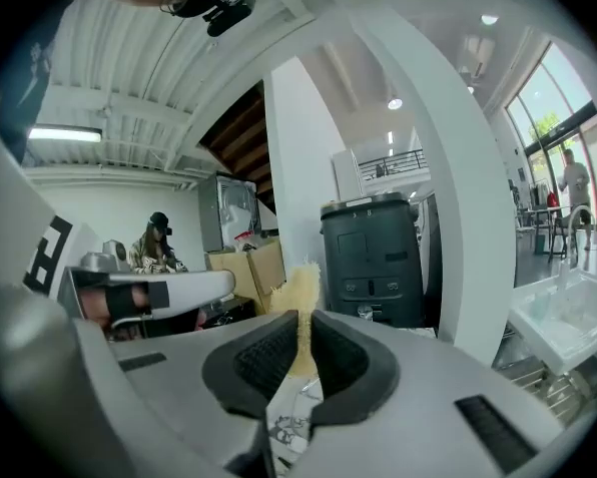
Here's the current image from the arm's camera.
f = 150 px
Which lies at a shorter distance from the camera: point <297, 327> or point <210, 202>?

Point <297, 327>.

Which lies at a shorter distance from the camera: point <251, 181> or point <409, 191>?

Point <251, 181>.

Which lies at a shorter distance from the camera: point <367, 115> or point <219, 122>?

Point <219, 122>.

Estimate how far from the lens point <264, 96> is. A rough figure will do.

About 3 ft.

